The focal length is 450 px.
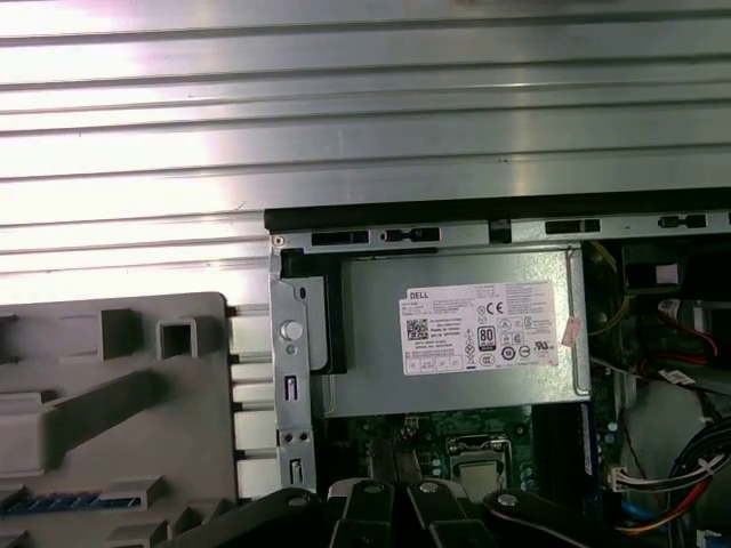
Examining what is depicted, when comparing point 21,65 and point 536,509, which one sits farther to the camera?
point 21,65

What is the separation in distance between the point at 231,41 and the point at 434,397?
0.341m

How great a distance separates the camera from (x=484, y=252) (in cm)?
22.4

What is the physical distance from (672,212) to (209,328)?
318mm

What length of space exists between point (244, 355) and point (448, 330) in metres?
0.211

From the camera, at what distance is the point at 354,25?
38.5cm

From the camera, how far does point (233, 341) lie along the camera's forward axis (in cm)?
37.6

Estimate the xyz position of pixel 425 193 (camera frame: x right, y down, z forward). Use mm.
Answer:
(52, -73, 384)

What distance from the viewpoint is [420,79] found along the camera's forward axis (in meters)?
0.386

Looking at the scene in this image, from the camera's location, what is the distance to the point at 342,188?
1.253ft

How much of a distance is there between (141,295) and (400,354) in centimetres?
25.6

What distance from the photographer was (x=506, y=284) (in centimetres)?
22.5

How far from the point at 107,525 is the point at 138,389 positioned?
12.0 centimetres

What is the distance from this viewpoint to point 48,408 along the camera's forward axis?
0.241 metres

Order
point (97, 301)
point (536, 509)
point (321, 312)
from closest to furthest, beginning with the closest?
point (536, 509) < point (321, 312) < point (97, 301)

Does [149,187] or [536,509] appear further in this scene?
[149,187]

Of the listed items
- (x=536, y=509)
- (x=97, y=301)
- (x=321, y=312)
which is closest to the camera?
(x=536, y=509)

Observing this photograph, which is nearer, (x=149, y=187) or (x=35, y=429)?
(x=35, y=429)

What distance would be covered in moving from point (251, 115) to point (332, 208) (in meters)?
0.215

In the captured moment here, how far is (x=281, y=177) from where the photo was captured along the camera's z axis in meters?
0.381

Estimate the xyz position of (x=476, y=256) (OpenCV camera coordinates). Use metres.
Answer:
(0.056, -0.012, 0.224)

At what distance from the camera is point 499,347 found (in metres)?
0.224

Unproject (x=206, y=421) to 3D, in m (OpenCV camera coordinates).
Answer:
(-0.129, 0.116, 0.368)
